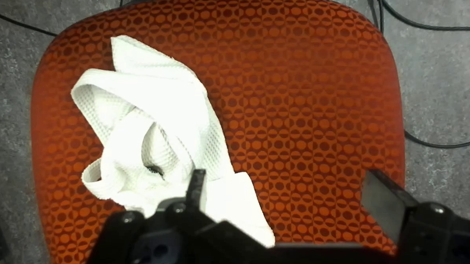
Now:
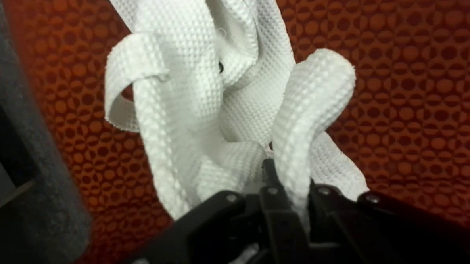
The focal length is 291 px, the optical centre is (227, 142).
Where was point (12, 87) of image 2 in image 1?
[0, 170]
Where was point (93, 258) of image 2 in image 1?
out of view
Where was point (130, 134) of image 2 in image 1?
hidden
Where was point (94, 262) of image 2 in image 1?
out of view
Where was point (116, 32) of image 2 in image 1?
hidden
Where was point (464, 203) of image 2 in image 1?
out of view
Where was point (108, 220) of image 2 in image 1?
out of view
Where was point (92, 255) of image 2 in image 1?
out of view
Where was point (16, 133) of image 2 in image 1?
out of view
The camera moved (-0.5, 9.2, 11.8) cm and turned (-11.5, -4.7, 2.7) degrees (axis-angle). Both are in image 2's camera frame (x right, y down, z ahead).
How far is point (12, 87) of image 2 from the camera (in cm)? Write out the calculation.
In image 1: (0, 170)
Lens distortion: small
Corrected for the turn = (0, 170) rotated by (11.5, 4.7, -2.7) degrees = (37, 121)
Shift in y = 121 - 87 = 34 px
Pixels from centre = 121 - 142 = -21 px
Depth = (focal length × move down - pixels from centre × move ahead) / shift = (291 × 9.2 - (-21) × 11.8) / 34 = (2677.2 - (-247.8)) / 34 = 2925 / 34 = 86.0 cm
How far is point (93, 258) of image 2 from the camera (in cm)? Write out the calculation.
In image 1: out of view, so can't triangulate
Depth ≈ 32.0 cm
